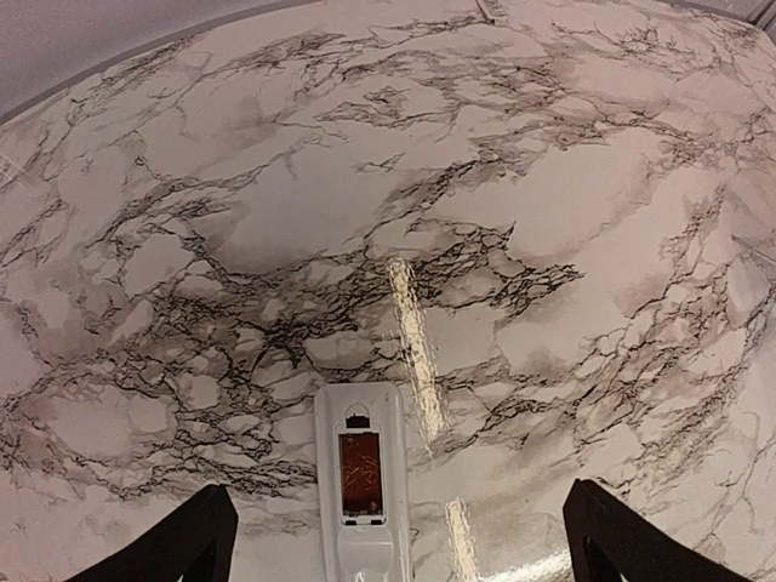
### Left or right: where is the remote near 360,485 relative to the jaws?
left

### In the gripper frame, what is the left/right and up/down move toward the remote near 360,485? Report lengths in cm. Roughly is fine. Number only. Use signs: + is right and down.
-2, 8

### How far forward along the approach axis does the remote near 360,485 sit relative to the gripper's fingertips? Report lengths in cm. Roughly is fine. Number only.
8

